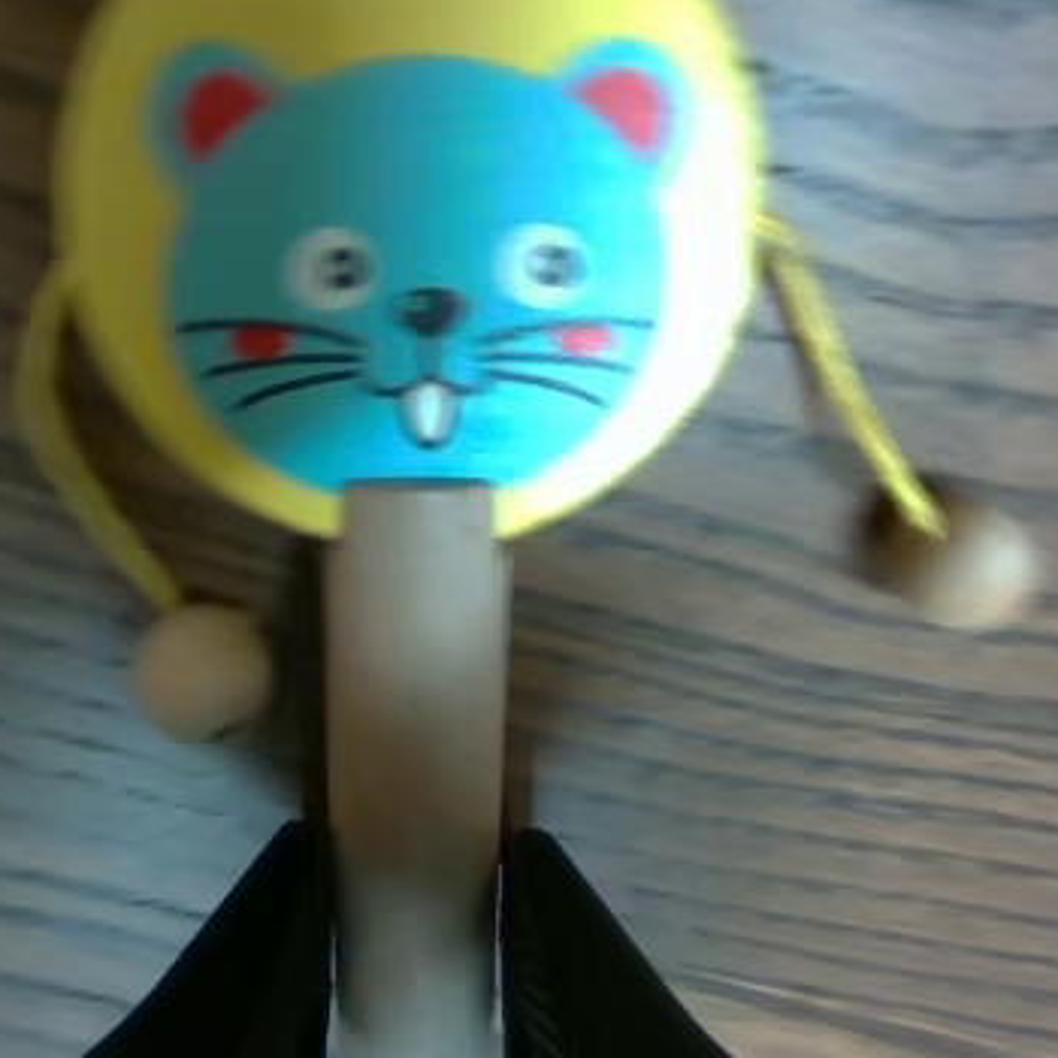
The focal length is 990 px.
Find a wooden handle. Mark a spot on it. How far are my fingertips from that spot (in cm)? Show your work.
Where the fingertips would meet: at (409, 865), depth ~ 9.5 cm
Wooden handle: at (421, 569), depth ~ 7.6 cm
Forward = object depth - fingertip depth = 7.6 - 9.5 = -1.9 cm
Right of the fingertips ~ 0.1 cm
Down from the fingertips ~ -3.0 cm
Distance = sqrt(forward**2 + right**2 + down**2) = sqrt((-1.9)**2 + 0.1**2 + (-3.0)**2) = 3.6 cm
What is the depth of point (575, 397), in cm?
7.1
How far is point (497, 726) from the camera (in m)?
0.08
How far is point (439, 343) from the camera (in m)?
0.07
